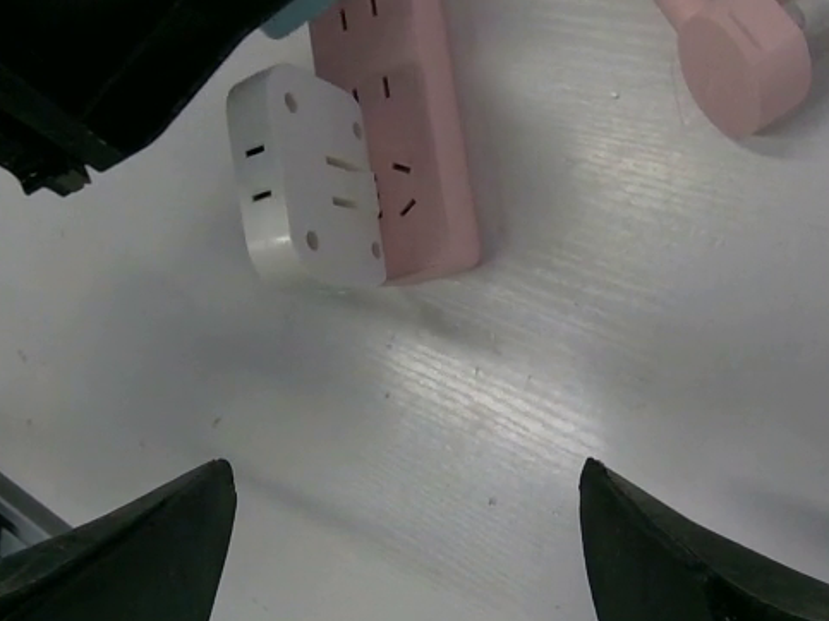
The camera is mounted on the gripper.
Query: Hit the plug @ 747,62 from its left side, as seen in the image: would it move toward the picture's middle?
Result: no
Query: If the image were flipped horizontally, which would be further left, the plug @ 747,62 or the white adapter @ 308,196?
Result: the plug
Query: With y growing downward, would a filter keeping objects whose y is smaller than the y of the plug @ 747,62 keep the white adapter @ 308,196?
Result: no
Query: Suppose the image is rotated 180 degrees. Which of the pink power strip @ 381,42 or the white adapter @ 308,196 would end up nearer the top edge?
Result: the white adapter
